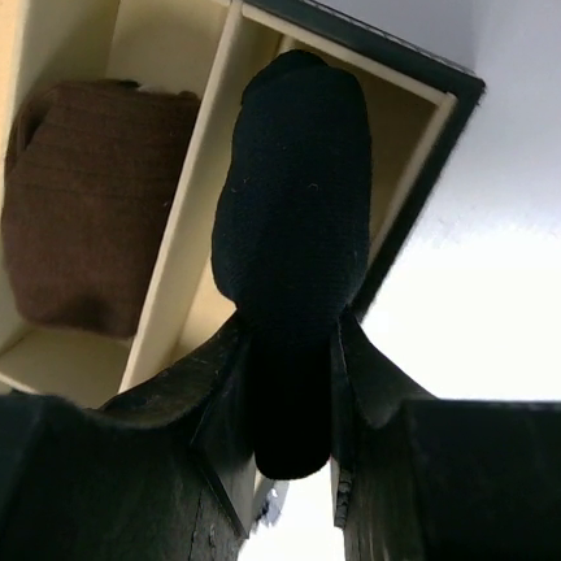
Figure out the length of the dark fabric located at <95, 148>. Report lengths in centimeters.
roughly 8.5cm

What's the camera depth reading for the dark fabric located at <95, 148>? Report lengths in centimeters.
roughly 15.3cm

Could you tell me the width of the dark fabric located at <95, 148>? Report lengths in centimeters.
roughly 5.0cm

